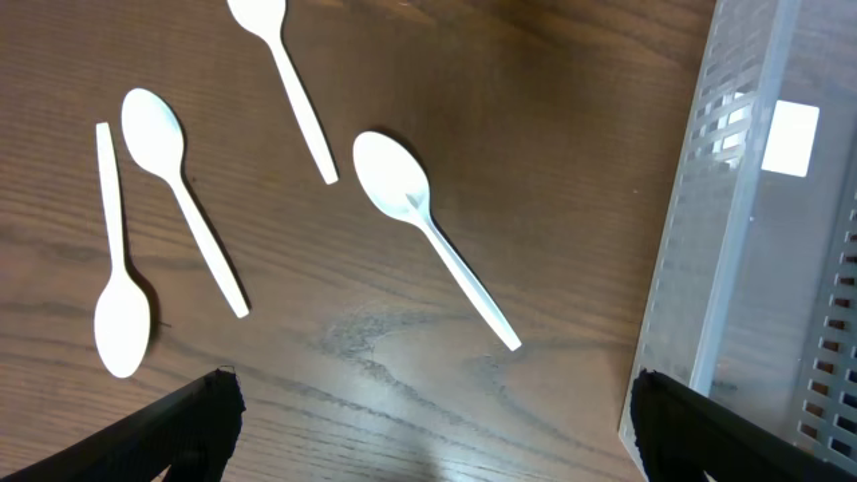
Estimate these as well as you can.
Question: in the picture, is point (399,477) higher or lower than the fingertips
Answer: In the picture, point (399,477) appears lower than the fingertips.

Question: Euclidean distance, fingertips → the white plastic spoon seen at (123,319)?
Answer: It's 0.275 metres.

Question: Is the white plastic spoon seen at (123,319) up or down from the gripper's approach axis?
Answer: Shift down.

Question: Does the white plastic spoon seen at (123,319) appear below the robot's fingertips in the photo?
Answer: No.

